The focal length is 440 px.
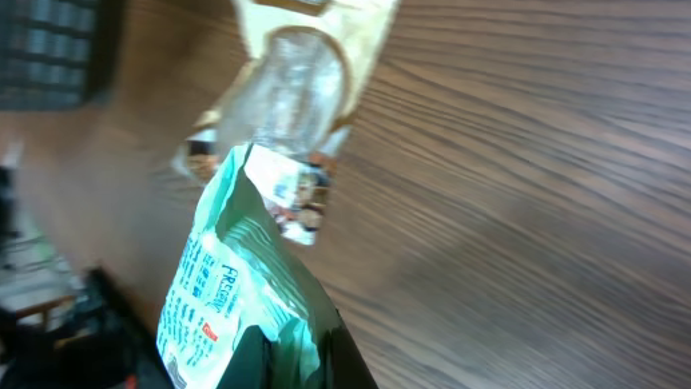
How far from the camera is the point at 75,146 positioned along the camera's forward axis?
633 millimetres

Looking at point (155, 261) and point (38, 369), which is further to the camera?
point (155, 261)

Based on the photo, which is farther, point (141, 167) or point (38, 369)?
point (141, 167)

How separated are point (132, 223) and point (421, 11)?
1.407ft

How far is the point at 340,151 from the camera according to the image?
0.334 metres

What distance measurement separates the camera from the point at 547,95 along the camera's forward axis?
0.249m

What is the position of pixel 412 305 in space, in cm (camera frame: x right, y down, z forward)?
(4.5, 7.6, 30.1)

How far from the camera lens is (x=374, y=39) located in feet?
1.014

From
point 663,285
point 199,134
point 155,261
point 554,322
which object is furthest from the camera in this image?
point 155,261

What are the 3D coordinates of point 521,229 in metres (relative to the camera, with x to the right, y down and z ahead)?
(0.101, 0.020, 0.258)

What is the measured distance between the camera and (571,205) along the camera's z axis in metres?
0.243

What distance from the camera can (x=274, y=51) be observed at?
31.7 cm

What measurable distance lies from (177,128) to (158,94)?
60 millimetres

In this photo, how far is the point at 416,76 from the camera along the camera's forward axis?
296 millimetres

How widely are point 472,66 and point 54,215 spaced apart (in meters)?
0.715

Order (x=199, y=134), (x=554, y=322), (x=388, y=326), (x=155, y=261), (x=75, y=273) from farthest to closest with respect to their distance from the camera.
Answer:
(x=75, y=273)
(x=155, y=261)
(x=199, y=134)
(x=388, y=326)
(x=554, y=322)

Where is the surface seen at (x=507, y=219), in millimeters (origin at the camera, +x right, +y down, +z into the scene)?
(94, 15, 263)

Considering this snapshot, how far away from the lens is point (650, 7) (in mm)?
222

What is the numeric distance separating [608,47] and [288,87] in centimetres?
19.8

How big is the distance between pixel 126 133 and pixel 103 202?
0.114m

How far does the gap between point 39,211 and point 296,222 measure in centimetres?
63.5

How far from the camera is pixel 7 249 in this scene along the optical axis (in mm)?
2983

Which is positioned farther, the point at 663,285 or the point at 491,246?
the point at 491,246
